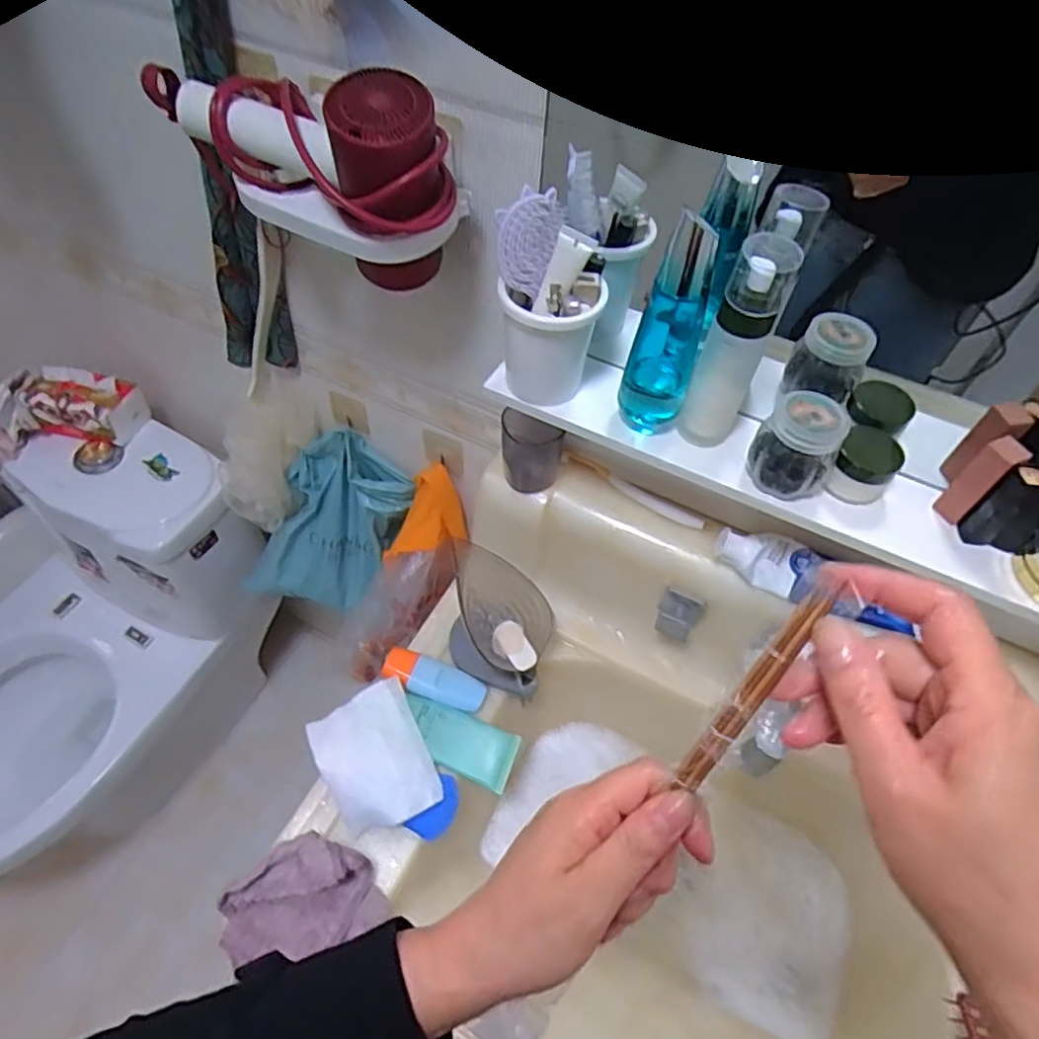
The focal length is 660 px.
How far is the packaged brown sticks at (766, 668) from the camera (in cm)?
27.6
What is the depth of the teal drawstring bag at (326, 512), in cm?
98.3
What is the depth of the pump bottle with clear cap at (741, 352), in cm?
50.1
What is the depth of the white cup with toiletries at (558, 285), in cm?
53.9
